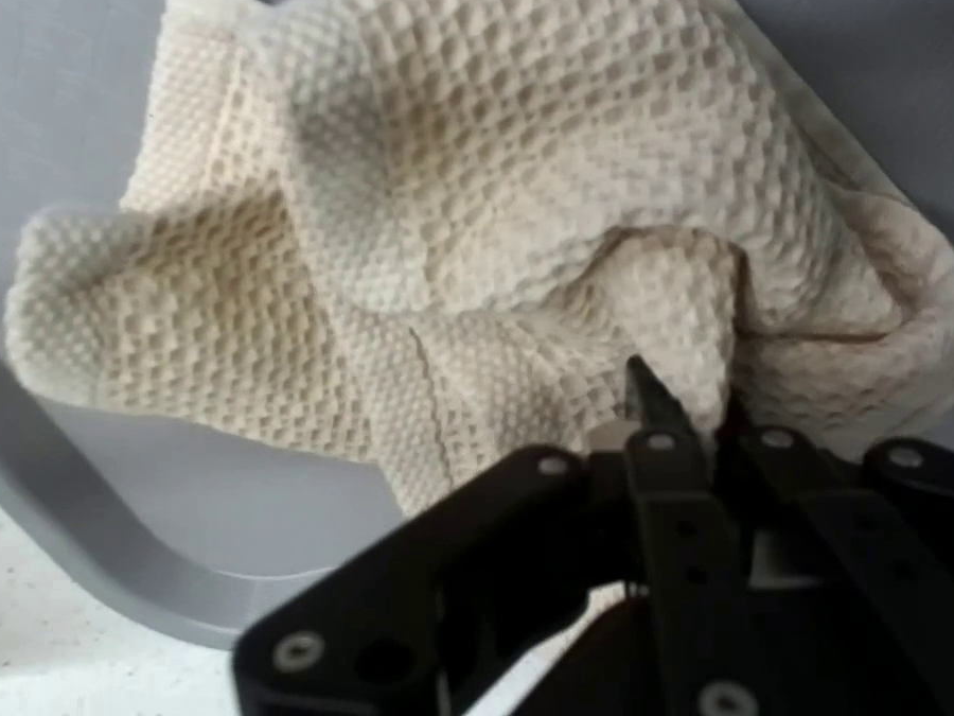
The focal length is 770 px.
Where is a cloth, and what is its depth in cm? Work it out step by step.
Position in the image: (528, 166)
Opposite edges: (22, 233), (941, 233)
Apparent size = 941 - 22 = 919 px
True size ≈ 18.1 cm
Depth = focal length * true size / apparent size = 770 * 18.1 / 919 = 15.2 cm
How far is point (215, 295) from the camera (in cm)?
15.8
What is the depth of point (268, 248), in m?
0.162
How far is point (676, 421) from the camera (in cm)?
13.8
